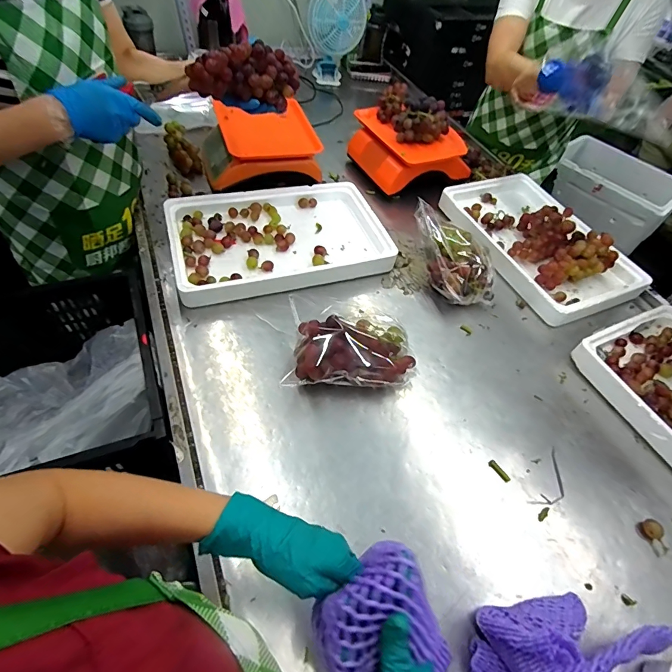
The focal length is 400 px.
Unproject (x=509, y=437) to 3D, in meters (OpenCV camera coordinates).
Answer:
(0.310, 0.181, 0.705)

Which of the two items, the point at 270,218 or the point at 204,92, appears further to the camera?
the point at 270,218

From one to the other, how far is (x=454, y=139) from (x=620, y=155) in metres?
1.573

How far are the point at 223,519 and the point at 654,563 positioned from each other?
672 millimetres

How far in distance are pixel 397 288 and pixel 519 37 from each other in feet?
2.885

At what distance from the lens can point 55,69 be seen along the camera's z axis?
2.144ft

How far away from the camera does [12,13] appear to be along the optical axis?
0.587 meters

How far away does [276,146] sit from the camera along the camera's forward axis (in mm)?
1041

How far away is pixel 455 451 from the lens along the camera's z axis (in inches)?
26.65

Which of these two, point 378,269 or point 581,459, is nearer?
point 581,459

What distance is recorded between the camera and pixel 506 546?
597mm

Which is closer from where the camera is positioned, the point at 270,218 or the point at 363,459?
the point at 363,459

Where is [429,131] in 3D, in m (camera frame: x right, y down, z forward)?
(0.255, -0.560, 1.082)

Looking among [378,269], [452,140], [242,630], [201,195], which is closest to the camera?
[242,630]

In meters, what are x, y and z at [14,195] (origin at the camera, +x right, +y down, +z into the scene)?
(-0.628, -0.275, 0.772)

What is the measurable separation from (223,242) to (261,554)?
728 mm

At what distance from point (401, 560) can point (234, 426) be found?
1.404ft

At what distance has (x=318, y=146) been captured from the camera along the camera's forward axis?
3.430ft

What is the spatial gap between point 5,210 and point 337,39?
1.343 metres

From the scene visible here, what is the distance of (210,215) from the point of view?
0.965 m

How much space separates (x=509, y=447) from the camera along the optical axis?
693 mm

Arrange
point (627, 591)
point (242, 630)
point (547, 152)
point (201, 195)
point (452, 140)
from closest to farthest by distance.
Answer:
1. point (242, 630)
2. point (627, 591)
3. point (201, 195)
4. point (452, 140)
5. point (547, 152)

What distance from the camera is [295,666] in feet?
1.557
